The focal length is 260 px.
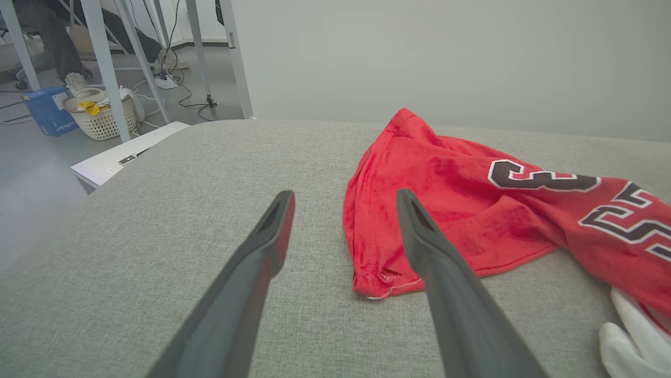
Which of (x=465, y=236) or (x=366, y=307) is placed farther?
(x=465, y=236)

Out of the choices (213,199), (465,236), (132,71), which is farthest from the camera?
(132,71)

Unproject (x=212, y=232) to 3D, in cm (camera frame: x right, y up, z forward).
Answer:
(-10.5, -4.4, 21.7)

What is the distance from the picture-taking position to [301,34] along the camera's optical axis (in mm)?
536

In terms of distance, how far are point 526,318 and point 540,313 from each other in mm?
12

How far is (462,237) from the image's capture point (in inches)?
7.43

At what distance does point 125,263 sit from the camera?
0.20 meters

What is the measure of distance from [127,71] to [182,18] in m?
0.79

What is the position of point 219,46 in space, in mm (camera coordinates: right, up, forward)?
(-1087, 1271, 2385)

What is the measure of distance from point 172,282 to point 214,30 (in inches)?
106.70

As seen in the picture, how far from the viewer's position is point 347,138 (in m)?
0.35

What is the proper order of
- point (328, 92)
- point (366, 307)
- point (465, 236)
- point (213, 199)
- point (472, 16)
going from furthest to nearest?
point (328, 92) → point (472, 16) → point (213, 199) → point (465, 236) → point (366, 307)

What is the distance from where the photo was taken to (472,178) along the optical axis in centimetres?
23.8

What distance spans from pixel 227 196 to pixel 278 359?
0.16 meters

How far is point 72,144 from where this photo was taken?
0.99 m

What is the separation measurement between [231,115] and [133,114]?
39.6cm

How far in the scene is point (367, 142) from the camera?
338 millimetres

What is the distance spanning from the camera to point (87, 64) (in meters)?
1.63

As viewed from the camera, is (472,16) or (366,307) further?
(472,16)

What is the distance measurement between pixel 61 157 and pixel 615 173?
1514mm

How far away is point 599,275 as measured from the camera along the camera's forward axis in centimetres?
17.2

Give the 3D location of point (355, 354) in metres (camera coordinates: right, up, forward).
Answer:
(0.012, -0.102, 0.148)

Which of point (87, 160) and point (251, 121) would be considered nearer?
point (251, 121)
